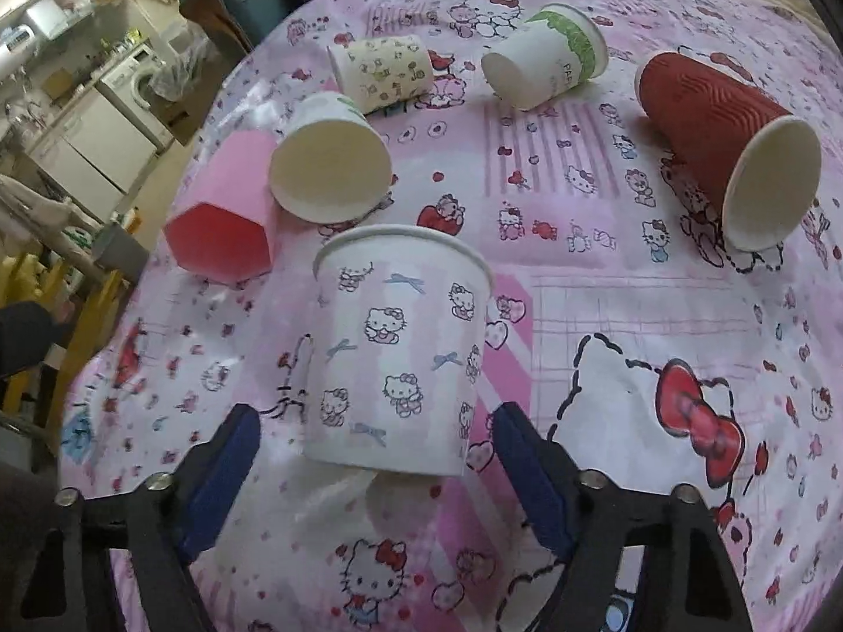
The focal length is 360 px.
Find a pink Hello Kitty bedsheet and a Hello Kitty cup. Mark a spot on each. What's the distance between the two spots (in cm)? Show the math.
Pink Hello Kitty bedsheet: pixel (622, 302), depth ≈ 13.6 cm
Hello Kitty cup: pixel (398, 334), depth ≈ 9.9 cm
Gap in the image plane ≈ 10.7 cm
Depth gap = 13.6 − 9.9 = 3.7 cm
Total distance = √(gap in the image plane² + depth gap²) = √(10.7² + 3.7²) = 11.3 cm
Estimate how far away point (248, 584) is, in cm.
11.0
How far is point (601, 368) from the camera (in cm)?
12.6
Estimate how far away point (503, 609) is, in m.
0.088
